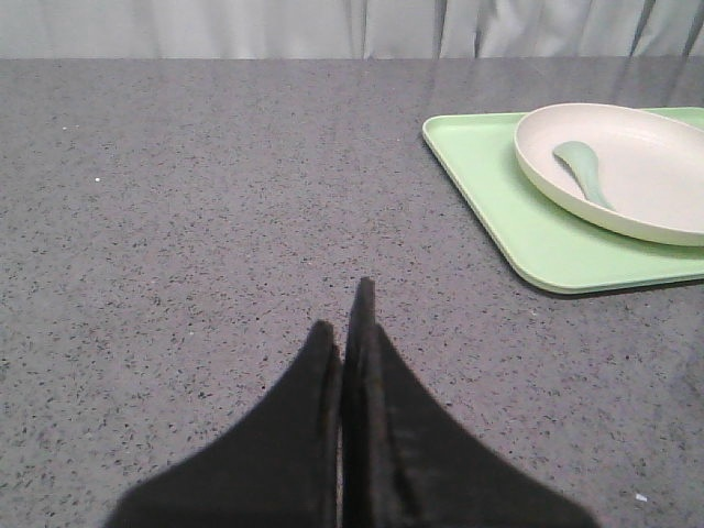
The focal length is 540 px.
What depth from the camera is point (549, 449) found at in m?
0.286

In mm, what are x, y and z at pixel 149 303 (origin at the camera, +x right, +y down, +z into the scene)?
(-130, 41, 347)

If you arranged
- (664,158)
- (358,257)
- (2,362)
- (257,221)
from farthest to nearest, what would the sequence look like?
(664,158) → (257,221) → (358,257) → (2,362)

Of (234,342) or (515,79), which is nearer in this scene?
(234,342)

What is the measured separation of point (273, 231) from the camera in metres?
0.414

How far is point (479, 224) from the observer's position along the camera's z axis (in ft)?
1.448

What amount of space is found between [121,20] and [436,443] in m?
0.690

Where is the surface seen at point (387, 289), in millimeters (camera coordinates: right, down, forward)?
(24, 35, 371)

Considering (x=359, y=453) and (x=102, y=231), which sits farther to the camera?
(x=102, y=231)

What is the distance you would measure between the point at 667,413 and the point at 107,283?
351 mm

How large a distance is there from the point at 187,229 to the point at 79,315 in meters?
0.102

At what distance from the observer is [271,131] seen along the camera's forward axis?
0.545 metres

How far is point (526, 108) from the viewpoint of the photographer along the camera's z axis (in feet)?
2.102

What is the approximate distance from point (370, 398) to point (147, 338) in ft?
0.880

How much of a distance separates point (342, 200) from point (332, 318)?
13.7 centimetres

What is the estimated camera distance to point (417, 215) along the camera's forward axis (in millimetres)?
445

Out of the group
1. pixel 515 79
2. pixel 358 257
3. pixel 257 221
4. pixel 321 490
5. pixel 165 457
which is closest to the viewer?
pixel 321 490

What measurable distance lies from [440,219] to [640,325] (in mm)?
162

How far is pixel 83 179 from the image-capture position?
451mm

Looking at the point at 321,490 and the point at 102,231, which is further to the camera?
the point at 102,231

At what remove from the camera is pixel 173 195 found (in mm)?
443

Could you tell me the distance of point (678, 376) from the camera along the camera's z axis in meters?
0.330

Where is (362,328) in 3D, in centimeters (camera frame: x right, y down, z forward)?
(0.2, 1.9, 11.5)
